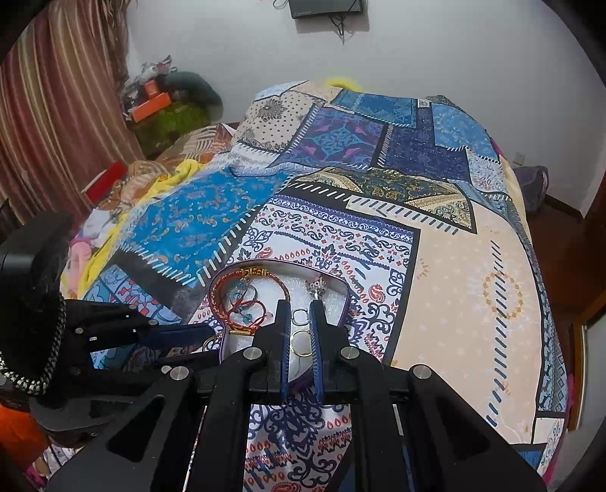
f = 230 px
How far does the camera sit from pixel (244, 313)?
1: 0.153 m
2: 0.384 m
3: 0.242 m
1: 0.153 m
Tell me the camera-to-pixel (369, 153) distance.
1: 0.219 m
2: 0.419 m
2: 0.419 m
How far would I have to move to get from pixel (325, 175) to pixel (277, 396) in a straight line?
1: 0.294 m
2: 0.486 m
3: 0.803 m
1: 0.294 m
